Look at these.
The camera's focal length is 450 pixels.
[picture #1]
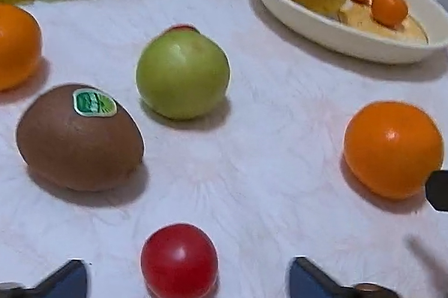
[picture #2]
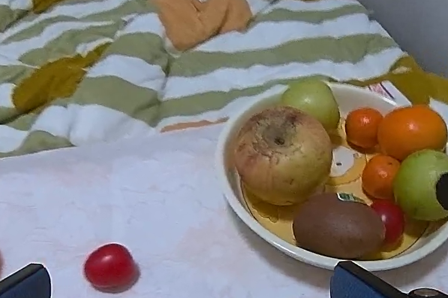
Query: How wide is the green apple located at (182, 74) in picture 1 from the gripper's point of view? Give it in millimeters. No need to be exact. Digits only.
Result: 53
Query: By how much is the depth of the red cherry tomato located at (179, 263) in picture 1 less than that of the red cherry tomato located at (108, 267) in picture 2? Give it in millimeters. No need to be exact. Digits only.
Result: 124
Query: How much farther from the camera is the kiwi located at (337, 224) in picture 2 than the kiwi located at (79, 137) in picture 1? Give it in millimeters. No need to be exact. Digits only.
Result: 80
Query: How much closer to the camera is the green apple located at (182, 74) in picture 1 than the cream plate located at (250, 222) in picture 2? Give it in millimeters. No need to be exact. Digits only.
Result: 60
